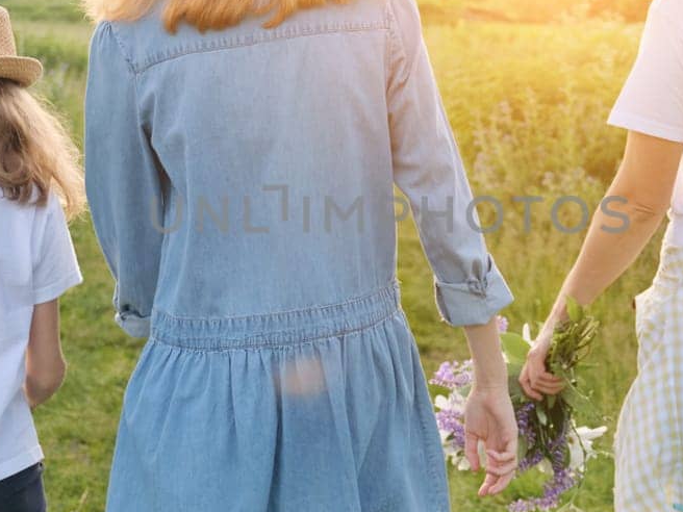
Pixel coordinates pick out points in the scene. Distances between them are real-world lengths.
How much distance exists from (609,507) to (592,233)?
1997 millimetres

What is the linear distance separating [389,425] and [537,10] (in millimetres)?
17940

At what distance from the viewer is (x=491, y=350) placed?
2.04 metres

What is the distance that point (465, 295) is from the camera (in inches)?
77.9

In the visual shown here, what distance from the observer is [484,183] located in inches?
260

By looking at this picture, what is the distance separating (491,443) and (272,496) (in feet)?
1.32

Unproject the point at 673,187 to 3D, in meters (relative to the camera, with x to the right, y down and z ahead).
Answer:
(0.61, -0.13, 2.20)

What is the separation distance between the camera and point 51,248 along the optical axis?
2243 millimetres

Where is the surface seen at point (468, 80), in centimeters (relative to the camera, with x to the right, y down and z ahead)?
(84, -116, 790)

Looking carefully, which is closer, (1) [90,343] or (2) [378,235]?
(2) [378,235]

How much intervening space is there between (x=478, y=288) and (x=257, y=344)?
37 cm

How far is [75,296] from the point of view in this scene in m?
6.60

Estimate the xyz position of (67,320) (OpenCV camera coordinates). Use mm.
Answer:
(-1403, 325, 6238)

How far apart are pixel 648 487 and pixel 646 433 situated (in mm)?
111

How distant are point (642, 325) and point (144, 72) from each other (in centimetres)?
109

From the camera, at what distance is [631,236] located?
217cm

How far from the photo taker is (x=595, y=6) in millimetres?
16229

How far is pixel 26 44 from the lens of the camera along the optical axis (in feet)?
41.8

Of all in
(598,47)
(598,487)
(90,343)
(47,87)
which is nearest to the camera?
(598,487)

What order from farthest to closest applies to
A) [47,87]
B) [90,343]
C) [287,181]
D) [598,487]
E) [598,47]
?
[47,87]
[598,47]
[90,343]
[598,487]
[287,181]

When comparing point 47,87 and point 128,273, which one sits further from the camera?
point 47,87

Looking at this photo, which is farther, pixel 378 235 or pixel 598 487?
pixel 598 487

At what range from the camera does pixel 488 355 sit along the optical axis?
2.05 meters
